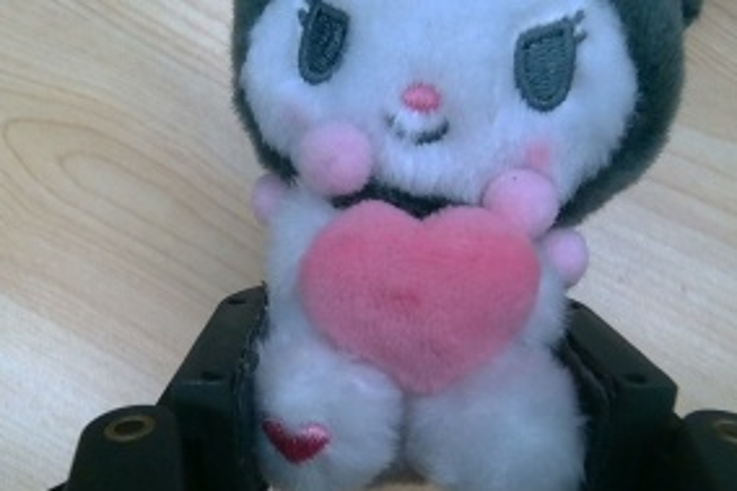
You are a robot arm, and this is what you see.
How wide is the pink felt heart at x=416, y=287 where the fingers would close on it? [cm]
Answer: The true width of the pink felt heart at x=416, y=287 is 2.5 centimeters.
